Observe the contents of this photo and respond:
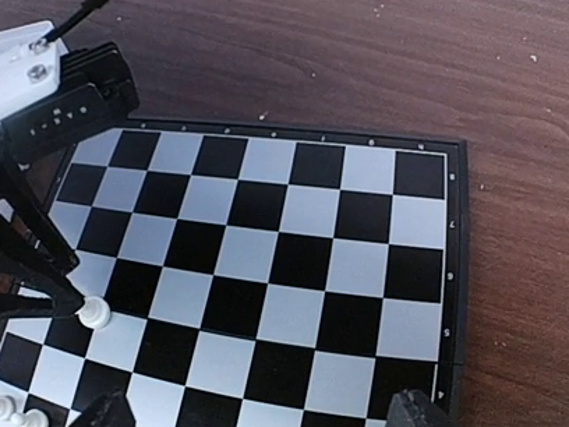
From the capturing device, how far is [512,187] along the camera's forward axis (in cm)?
28.5

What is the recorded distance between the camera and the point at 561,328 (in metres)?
0.241

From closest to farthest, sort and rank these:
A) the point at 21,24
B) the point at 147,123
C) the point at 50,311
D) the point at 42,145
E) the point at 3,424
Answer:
the point at 42,145 < the point at 50,311 < the point at 3,424 < the point at 147,123 < the point at 21,24

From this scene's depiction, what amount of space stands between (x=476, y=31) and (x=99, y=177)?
12.47 inches

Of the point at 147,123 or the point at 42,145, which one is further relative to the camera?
the point at 147,123

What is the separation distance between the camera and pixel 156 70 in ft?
1.210

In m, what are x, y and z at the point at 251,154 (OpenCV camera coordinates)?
(-0.021, -0.038, 0.299)

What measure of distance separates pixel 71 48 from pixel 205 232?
10.18 inches

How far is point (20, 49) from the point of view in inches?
6.23

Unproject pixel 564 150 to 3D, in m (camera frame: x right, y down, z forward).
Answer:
(0.198, -0.040, 0.293)

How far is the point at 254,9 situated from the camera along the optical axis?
15.38 inches

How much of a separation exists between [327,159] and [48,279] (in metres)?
0.177

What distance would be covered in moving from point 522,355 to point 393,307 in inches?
3.25

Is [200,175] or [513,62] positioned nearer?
[200,175]

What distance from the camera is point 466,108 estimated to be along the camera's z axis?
317mm

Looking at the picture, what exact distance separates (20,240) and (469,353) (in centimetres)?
23.2

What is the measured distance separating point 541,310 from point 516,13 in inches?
10.31

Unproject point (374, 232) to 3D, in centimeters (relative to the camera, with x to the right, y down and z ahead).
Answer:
(5.1, 1.1, 26.6)

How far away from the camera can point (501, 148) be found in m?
0.299

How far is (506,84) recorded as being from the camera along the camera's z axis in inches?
12.74

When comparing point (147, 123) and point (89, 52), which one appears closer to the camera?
point (89, 52)

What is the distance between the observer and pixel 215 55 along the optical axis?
1.208 ft

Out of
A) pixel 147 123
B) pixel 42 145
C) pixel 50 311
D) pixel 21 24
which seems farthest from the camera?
pixel 21 24
